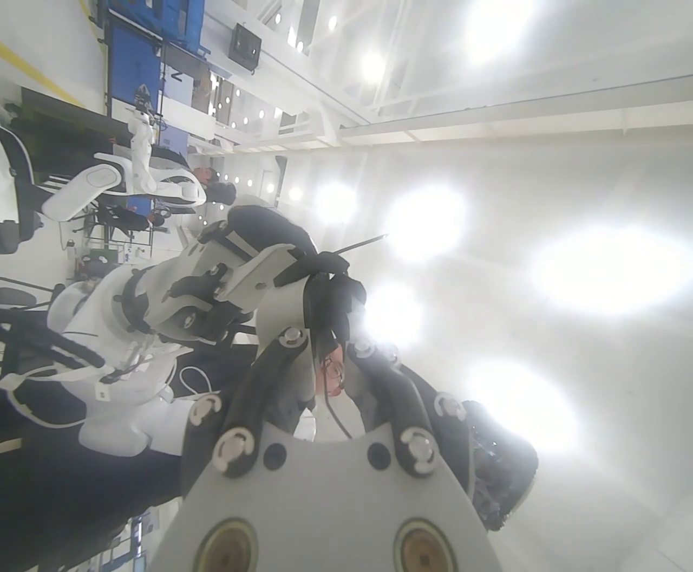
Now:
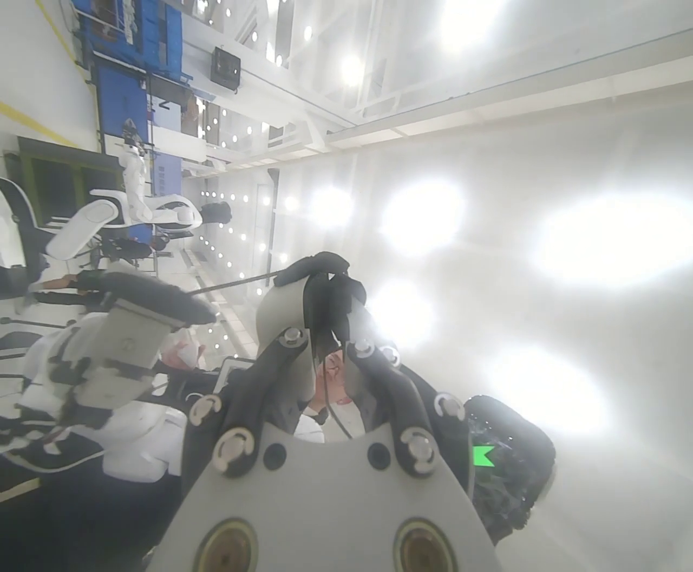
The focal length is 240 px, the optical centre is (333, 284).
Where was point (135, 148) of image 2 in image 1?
[146, 116]
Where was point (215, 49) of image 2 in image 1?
[237, 25]
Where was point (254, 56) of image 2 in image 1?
[276, 38]
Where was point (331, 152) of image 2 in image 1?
[342, 147]
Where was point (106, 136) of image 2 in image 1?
[113, 100]
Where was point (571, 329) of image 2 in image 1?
[554, 349]
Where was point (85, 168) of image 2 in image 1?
[89, 129]
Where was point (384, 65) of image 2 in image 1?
[405, 66]
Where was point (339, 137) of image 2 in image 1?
[352, 133]
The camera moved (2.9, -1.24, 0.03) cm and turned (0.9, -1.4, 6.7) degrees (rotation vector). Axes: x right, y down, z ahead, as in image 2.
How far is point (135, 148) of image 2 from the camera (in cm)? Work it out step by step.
In image 1: (146, 116)
Lens distortion: small
Corrected for the turn = (146, 116) rotated by (-0.9, 1.4, -6.7) degrees = (140, 147)
Parallax in x = 140 − 135 = 5 px, too small to triangulate
Depth ≈ 149.2 cm
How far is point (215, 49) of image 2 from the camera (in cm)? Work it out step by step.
In image 1: (237, 25)
Lens distortion: small
Corrected for the turn = (237, 25) rotated by (-0.9, 1.4, -6.7) degrees = (217, 48)
Parallax in x = 217 − 215 = 2 px, too small to triangulate
Depth ≈ 432.4 cm
